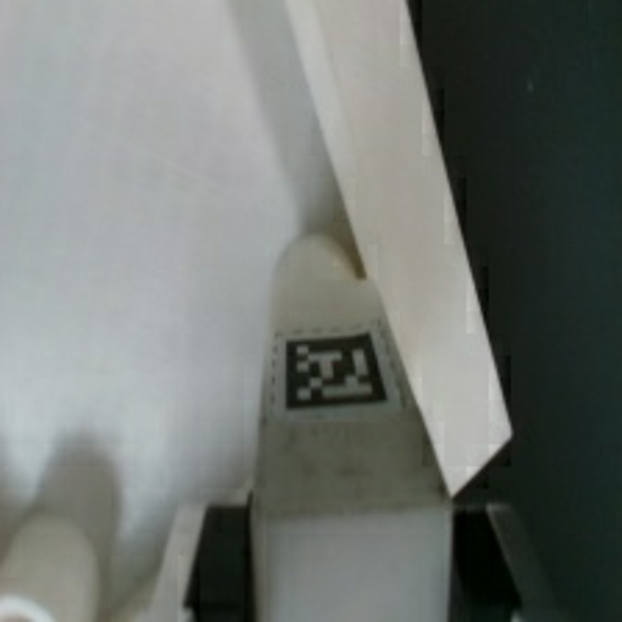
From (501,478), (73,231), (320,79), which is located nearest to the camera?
(320,79)

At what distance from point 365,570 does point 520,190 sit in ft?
0.397

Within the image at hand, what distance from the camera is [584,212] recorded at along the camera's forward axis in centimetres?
16.0

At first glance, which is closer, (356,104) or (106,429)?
(356,104)

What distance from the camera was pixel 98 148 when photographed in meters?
0.140

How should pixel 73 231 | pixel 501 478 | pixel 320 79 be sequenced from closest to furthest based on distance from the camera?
1. pixel 320 79
2. pixel 73 231
3. pixel 501 478

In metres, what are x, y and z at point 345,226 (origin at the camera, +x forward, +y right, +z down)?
(0.150, 0.010, -0.015)

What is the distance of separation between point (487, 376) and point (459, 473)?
2.0 cm

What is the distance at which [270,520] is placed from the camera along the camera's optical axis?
0.206 ft

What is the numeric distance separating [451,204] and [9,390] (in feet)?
0.497

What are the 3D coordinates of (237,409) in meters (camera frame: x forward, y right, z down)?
(0.161, -0.029, 0.021)

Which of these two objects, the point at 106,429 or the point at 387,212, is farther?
the point at 106,429

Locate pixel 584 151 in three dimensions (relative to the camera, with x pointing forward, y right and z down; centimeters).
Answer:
(15.6, 9.5, -3.1)

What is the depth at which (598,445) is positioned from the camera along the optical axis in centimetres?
18.0

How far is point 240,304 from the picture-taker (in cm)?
15.4

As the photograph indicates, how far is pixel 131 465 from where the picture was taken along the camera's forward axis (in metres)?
0.162

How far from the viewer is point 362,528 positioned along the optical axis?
0.210 ft

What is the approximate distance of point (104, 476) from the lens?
0.533ft

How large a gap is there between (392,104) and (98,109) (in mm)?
91

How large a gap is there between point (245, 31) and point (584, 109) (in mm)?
117

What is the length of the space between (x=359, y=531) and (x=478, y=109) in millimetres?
113

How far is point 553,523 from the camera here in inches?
7.30

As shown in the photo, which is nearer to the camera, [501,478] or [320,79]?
[320,79]
